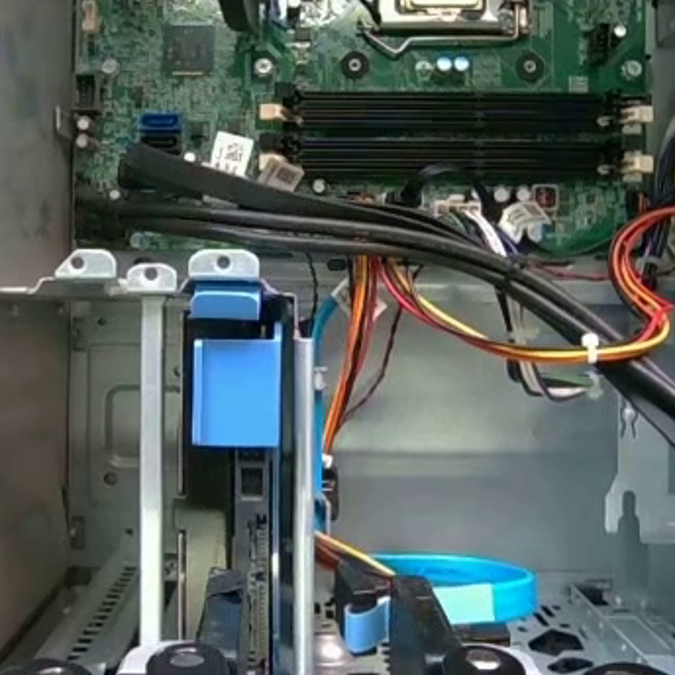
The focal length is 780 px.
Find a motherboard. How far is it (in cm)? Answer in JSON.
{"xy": [350, 6], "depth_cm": 33.4}
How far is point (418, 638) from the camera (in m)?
0.12
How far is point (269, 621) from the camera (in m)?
0.20
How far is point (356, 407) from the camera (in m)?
0.34
